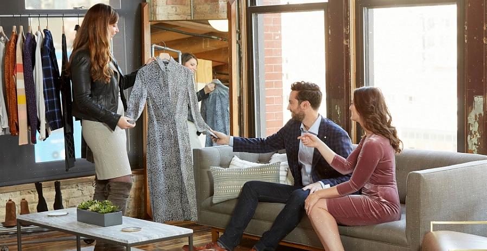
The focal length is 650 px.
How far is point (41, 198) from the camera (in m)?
4.871
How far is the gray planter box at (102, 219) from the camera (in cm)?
335.5
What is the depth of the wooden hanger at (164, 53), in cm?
501.6
